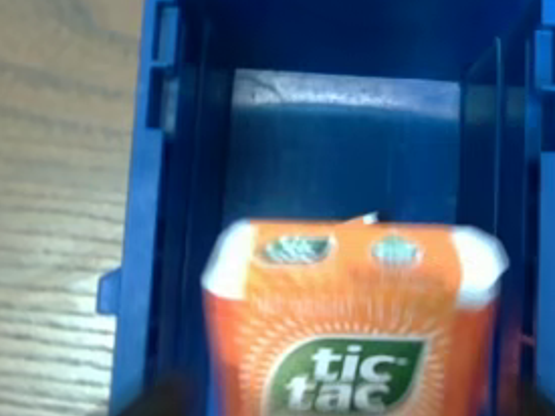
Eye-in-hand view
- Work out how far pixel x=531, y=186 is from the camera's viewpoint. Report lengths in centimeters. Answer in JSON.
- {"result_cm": 14.9}
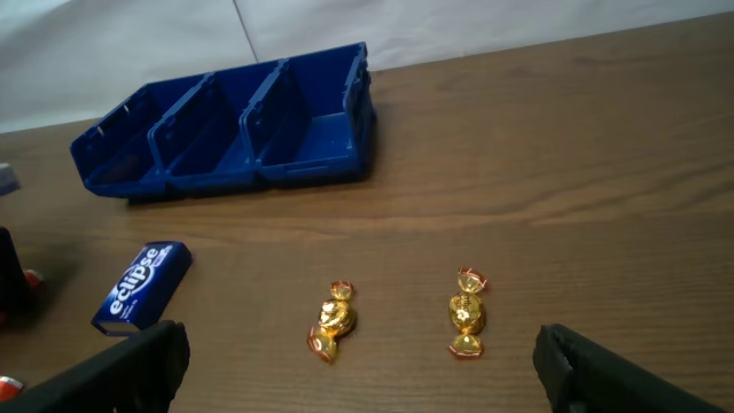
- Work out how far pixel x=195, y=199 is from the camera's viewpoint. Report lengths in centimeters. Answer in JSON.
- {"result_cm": 40.6}
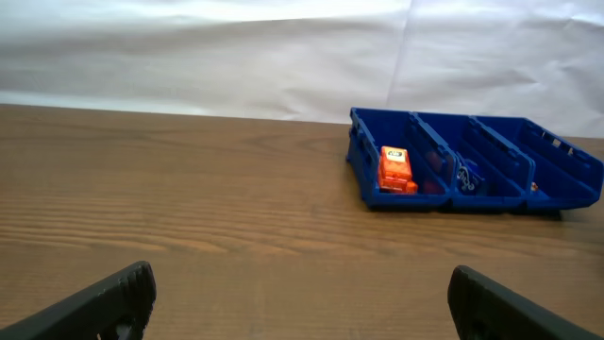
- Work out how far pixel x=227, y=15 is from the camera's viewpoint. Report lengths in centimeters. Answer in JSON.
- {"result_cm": 51.5}
